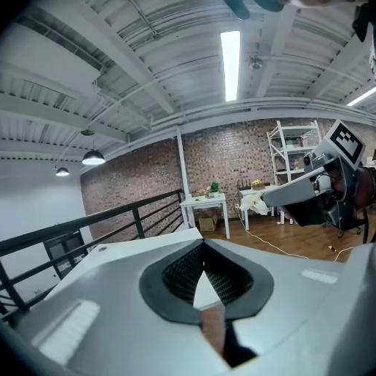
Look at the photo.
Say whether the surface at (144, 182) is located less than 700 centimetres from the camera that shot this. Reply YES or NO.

YES.

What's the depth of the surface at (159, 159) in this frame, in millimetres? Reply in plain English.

The distance between the lens and the surface at (159, 159) is 2995 millimetres.

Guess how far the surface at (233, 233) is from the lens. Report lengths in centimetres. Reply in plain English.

The surface at (233, 233) has a depth from the camera of 197.0 centimetres.

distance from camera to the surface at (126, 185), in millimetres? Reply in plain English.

The distance from the camera to the surface at (126, 185) is 3444 millimetres.

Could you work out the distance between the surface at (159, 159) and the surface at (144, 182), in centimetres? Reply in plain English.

The surface at (159, 159) and the surface at (144, 182) are 80.1 centimetres apart.

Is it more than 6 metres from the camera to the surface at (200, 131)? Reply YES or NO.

NO.

